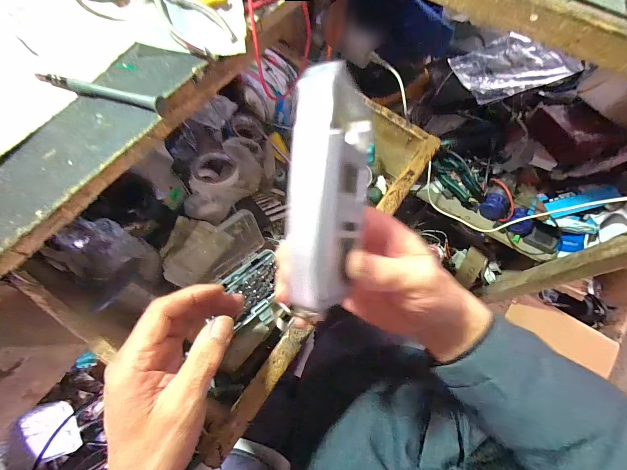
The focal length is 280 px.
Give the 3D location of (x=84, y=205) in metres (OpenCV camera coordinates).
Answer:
(-0.172, -0.022, 0.211)

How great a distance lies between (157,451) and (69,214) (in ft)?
0.569

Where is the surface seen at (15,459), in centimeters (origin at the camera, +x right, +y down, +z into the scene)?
(-58.1, 43.8, 54.7)

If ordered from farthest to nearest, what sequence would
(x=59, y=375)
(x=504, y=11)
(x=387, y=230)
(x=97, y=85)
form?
(x=59, y=375)
(x=504, y=11)
(x=97, y=85)
(x=387, y=230)

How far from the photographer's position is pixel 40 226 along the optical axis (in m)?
0.198

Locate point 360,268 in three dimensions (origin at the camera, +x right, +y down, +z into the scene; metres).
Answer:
(0.026, 0.018, 0.155)

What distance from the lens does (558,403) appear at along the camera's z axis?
21.6 cm

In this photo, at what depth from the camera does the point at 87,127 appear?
0.723 ft

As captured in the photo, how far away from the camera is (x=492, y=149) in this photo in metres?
0.607

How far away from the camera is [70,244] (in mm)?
284

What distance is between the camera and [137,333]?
0.622 feet

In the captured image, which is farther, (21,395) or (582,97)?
(582,97)

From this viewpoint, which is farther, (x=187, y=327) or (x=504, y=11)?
(x=504, y=11)

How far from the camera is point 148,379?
185mm

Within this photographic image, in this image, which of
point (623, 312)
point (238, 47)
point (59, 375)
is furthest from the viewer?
point (623, 312)

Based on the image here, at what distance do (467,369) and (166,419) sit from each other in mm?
225

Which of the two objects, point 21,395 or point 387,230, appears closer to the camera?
point 387,230

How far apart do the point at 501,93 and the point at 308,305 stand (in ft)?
2.182

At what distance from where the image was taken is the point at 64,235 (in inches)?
10.96

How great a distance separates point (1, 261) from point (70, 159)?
81 millimetres

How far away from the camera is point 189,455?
193mm

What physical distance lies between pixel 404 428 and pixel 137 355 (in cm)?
28.5

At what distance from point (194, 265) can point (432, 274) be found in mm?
279
